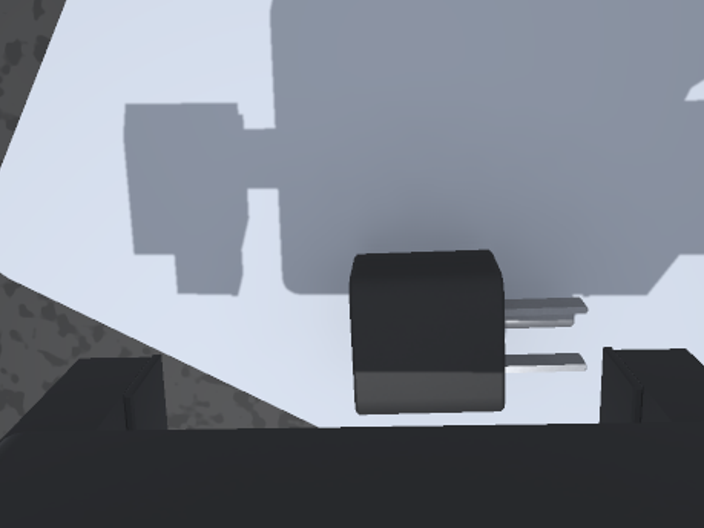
the charger seen at (442, 332) side relative to gripper (left/right) - right
the point at (585, 169) side relative to gripper (left/right) - right
approach-axis distance from the fingertips to the charger seen at (442, 332) - 2 cm
end effector approach offset of the point at (585, 169) - 5 cm
gripper-frame up/down to the point at (585, 169) - up: 3 cm
